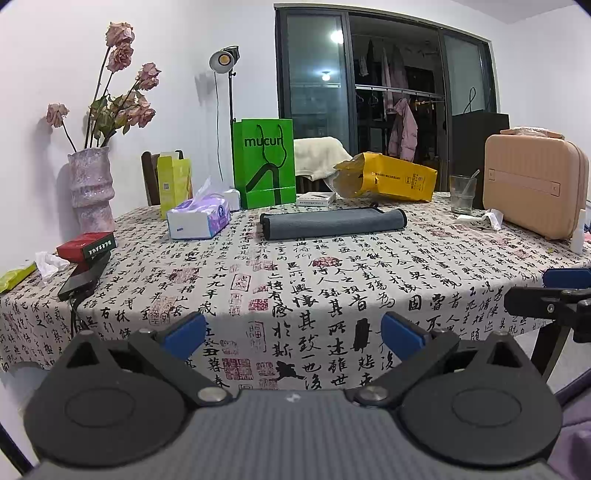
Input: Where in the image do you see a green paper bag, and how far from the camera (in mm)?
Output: <264, 163>, 793 mm
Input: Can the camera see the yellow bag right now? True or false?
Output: true
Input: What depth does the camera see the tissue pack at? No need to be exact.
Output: The tissue pack sits about 523 mm away.
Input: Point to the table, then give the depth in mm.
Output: <296, 281>, 352 mm
